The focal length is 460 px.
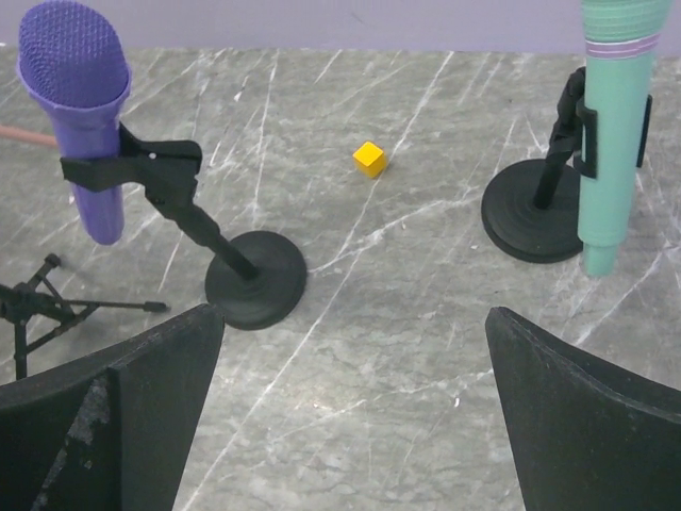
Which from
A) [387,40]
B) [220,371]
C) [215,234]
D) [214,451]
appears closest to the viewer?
[215,234]

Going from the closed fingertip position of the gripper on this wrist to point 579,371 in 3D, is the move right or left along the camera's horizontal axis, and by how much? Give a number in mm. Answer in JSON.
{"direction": "right", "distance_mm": 41}

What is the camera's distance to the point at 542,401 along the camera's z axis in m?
0.097

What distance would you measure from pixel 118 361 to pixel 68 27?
19.8 centimetres

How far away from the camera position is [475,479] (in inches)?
14.83

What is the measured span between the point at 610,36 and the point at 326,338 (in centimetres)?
33.8

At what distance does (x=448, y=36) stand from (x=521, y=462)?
22.19 inches

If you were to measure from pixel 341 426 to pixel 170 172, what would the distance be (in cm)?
26.2

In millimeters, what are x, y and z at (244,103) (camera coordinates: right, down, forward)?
(-127, -201, 620)

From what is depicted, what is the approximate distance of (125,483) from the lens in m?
0.095

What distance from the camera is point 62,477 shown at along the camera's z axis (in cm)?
7.6

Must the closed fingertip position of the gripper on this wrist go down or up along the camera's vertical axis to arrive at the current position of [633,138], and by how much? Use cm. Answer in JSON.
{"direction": "up", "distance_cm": 8.8}

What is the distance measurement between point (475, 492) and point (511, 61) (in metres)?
0.478

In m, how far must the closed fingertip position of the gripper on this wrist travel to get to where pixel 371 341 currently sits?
0.306

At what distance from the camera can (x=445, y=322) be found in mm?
437

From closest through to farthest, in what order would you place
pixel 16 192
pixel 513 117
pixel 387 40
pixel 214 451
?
pixel 214 451 → pixel 513 117 → pixel 387 40 → pixel 16 192

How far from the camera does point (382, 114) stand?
0.559 meters

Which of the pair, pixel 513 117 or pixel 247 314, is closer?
pixel 247 314

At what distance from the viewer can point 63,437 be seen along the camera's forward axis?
76 mm

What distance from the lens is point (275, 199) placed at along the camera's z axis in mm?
543

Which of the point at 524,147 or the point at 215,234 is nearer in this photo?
the point at 215,234

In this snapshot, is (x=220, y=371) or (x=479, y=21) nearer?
(x=220, y=371)

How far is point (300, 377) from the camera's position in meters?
0.448

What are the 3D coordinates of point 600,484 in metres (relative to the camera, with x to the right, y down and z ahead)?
(0.042, 0.037, 0.072)

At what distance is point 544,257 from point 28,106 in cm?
76.2

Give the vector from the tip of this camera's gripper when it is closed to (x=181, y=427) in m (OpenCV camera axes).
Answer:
(-0.044, 0.026, -0.029)

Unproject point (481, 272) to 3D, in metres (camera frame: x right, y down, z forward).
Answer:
(0.140, 0.016, 0.449)
